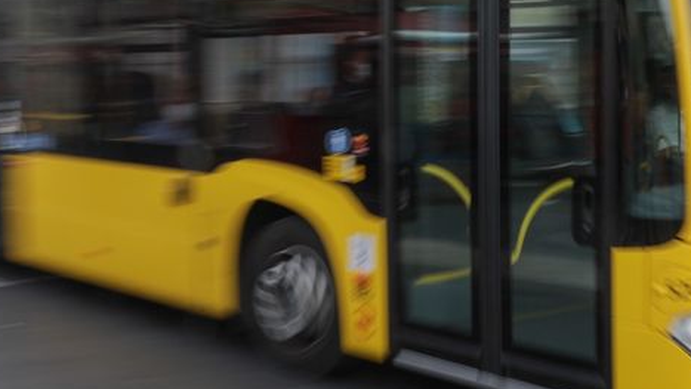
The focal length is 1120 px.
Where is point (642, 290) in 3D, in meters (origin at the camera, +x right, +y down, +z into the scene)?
(1.25, 0.40, 4.63)

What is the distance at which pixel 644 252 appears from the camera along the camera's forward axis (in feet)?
15.2

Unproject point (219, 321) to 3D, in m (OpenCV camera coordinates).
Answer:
(-0.89, 0.91, 8.13)

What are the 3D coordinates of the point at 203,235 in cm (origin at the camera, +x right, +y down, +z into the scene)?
(-89, 26, 719)

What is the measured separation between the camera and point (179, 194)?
290 inches

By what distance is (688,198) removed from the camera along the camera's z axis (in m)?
4.53

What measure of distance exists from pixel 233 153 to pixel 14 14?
3.26 metres

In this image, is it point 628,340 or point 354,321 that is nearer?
point 628,340

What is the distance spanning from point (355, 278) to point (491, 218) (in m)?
1.04

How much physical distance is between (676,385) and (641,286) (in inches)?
17.0

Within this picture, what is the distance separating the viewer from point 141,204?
25.5 ft

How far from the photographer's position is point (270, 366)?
6900 mm

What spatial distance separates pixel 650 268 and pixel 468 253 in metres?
1.11

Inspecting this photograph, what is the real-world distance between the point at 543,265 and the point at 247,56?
245 centimetres

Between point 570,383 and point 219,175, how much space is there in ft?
9.43

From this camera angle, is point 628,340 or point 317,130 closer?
point 628,340

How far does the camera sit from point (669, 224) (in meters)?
4.56

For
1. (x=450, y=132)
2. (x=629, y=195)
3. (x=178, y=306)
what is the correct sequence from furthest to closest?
(x=178, y=306) > (x=450, y=132) > (x=629, y=195)

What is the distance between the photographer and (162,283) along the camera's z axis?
765cm

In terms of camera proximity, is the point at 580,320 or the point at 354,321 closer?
the point at 580,320

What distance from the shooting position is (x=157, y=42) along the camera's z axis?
7532 millimetres

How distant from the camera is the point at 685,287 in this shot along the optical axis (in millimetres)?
4533

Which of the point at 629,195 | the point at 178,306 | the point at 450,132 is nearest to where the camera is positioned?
the point at 629,195
